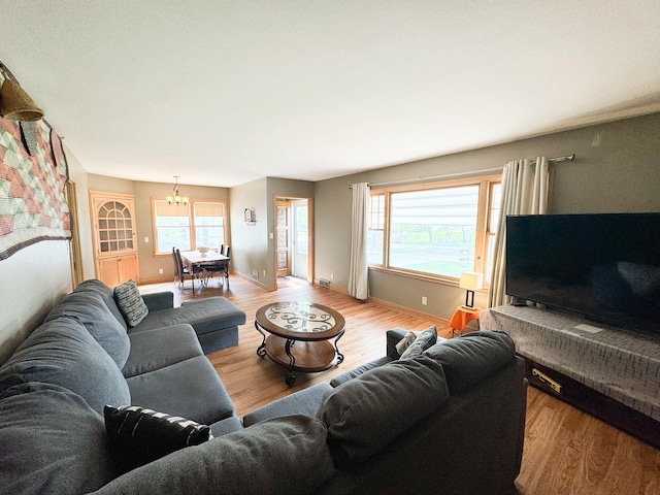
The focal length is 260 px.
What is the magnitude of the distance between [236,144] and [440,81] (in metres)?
2.31

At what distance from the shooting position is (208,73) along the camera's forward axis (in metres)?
1.61

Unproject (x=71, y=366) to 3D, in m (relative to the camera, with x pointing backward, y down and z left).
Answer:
(-1.09, 0.50, 1.09)

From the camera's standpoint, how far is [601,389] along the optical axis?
1.89 m

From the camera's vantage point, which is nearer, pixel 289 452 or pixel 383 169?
pixel 289 452

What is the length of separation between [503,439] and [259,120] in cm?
278

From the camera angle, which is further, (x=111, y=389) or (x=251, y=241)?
(x=251, y=241)

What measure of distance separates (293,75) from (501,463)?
2.45 meters

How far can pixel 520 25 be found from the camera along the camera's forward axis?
3.97 ft

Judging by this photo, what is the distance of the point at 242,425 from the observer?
1.33 meters

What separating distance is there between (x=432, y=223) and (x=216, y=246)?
18.3ft

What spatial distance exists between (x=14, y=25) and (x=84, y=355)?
1.60 meters

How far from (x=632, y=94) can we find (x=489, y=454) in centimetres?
256

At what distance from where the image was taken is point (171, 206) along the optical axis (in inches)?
246

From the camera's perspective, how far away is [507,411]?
1.24 meters

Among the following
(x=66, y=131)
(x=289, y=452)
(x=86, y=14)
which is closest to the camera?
(x=289, y=452)

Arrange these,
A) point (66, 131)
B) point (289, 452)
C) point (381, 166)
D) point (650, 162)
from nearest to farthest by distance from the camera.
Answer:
point (289, 452)
point (650, 162)
point (66, 131)
point (381, 166)

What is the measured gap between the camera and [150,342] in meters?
2.06

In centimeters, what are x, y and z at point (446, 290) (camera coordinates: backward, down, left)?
(-361, 60, -163)

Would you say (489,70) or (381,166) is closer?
(489,70)

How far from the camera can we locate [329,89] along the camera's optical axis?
5.88 ft

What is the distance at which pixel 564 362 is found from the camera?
2080 millimetres

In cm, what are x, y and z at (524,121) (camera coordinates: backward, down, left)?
(-231, -114, -175)
